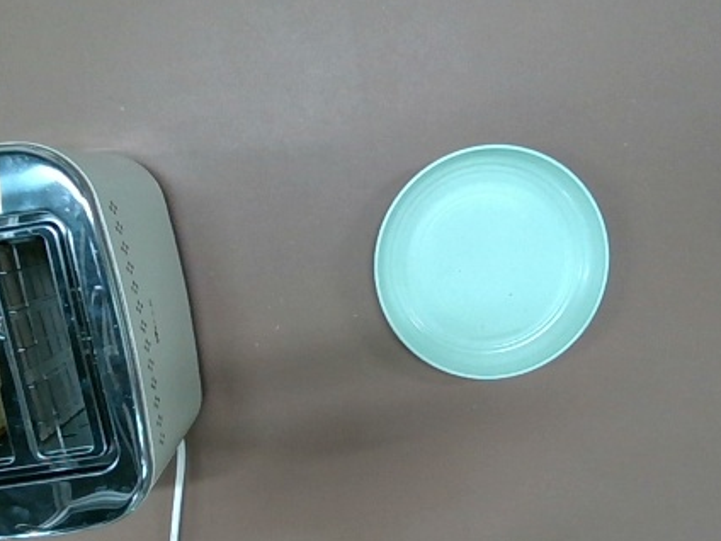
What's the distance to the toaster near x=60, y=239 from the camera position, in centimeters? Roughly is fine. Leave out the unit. 39
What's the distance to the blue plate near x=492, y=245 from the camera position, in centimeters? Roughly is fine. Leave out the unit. 57
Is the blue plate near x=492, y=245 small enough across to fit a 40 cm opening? yes
